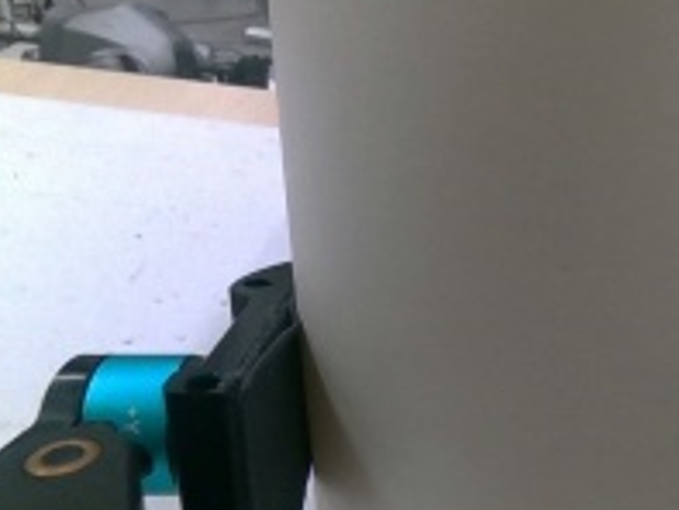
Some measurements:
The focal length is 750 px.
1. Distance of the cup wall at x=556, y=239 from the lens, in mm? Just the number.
64
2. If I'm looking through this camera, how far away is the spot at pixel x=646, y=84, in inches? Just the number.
2.3
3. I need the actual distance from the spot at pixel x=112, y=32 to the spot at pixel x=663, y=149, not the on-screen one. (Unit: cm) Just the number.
202.0
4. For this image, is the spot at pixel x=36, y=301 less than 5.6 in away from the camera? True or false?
false
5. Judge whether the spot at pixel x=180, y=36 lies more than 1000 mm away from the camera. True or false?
true
